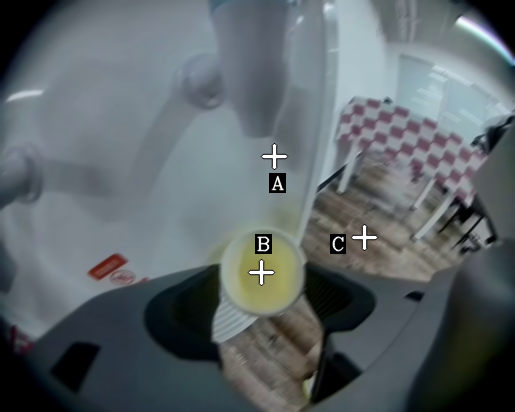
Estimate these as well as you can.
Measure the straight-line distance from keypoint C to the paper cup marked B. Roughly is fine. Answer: I get 86 cm.
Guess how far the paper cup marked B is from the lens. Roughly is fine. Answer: 10 cm from the camera.
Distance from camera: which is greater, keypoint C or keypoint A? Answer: The farther one is keypoint C.
